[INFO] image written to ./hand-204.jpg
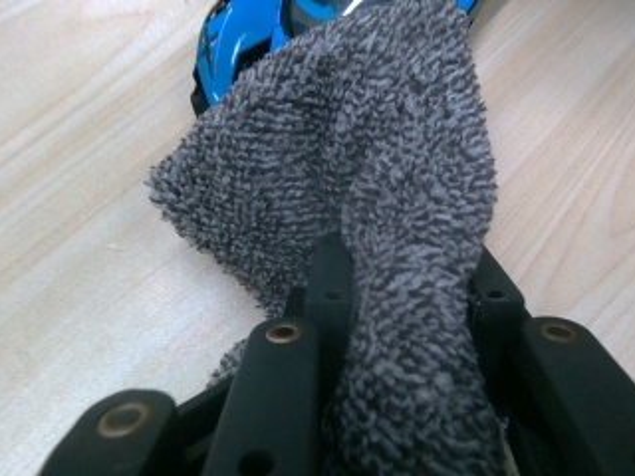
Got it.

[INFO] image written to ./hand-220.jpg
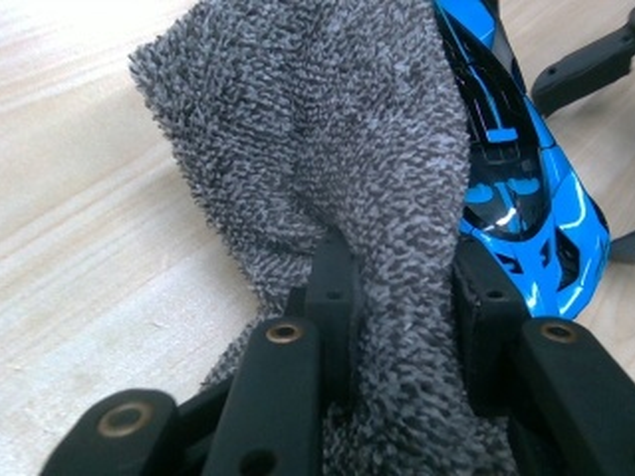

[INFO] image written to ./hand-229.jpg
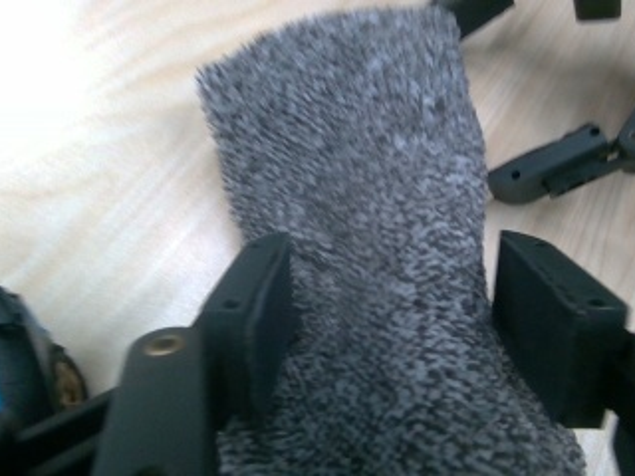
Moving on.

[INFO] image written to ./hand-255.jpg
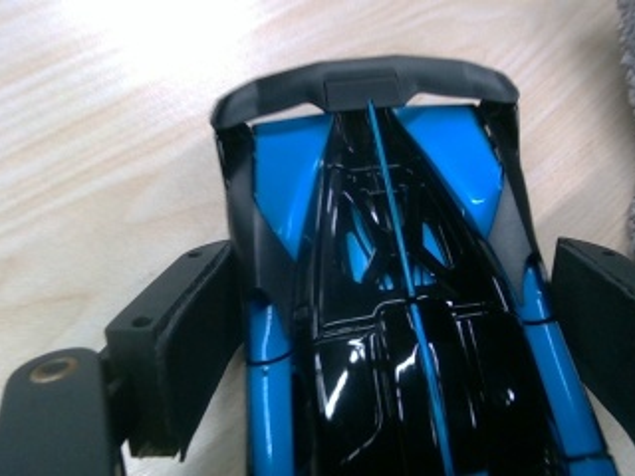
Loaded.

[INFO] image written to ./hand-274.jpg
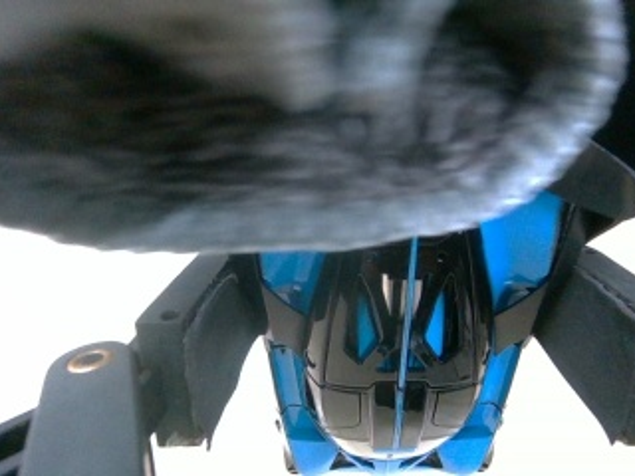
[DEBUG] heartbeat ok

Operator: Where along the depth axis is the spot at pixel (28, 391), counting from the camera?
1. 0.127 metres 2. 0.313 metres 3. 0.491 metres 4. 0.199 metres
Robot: 4
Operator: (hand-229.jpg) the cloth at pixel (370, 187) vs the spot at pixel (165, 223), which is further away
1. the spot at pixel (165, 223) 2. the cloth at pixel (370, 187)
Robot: 1
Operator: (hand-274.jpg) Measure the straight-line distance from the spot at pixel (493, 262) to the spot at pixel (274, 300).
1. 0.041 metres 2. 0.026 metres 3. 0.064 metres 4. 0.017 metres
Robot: 1
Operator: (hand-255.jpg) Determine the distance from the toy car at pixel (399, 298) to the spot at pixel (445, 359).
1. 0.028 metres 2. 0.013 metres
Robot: 2
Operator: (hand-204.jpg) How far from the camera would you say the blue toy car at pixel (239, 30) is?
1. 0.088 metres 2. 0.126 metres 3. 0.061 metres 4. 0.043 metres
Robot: 2
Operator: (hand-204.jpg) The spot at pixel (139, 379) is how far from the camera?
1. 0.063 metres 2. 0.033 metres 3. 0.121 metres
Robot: 3
